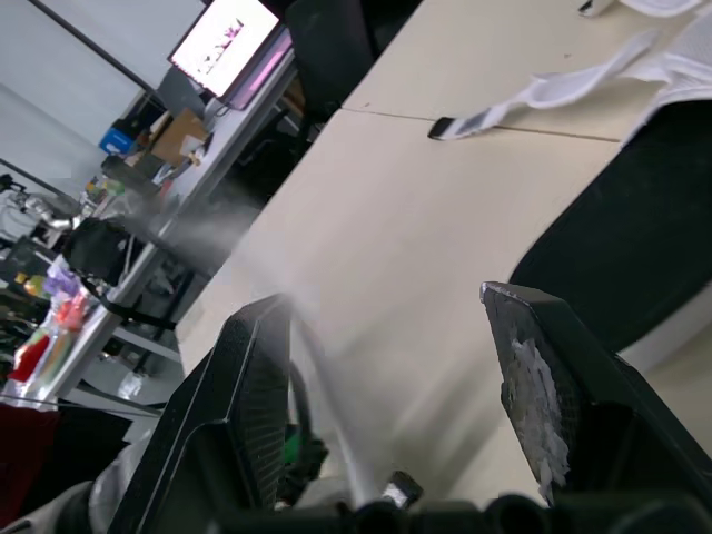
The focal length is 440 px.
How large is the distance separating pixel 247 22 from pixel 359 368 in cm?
136.8

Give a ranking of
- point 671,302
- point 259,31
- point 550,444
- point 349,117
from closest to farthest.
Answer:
point 550,444 → point 671,302 → point 349,117 → point 259,31

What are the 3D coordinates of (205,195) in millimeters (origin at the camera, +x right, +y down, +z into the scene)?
(-446, -227, 1264)

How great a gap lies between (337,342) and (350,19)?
2.776 ft

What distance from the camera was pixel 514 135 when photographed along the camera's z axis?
326mm

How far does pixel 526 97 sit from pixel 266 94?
111.8 centimetres

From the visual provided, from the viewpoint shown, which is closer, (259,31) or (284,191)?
(284,191)

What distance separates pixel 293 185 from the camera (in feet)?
1.999

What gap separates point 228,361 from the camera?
0.071 m

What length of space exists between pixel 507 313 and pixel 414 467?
0.615 feet

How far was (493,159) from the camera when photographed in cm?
32.9

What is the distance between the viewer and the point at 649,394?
0.063 meters

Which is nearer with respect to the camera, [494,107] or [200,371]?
[200,371]

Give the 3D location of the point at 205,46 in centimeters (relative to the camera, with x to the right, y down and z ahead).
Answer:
(-48.3, -71.8, 135.5)

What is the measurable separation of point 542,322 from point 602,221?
6.76 inches

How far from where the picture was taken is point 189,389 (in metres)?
0.067

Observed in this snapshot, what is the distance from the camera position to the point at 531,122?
12.60 inches

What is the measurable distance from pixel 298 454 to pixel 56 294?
1.508m

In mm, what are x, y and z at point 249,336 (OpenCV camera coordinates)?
(-19, 11, 75)

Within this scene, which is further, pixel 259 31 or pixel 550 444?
pixel 259 31

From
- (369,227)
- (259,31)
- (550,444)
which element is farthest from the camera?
(259,31)

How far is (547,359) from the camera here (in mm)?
69

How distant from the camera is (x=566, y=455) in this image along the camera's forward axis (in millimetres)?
65
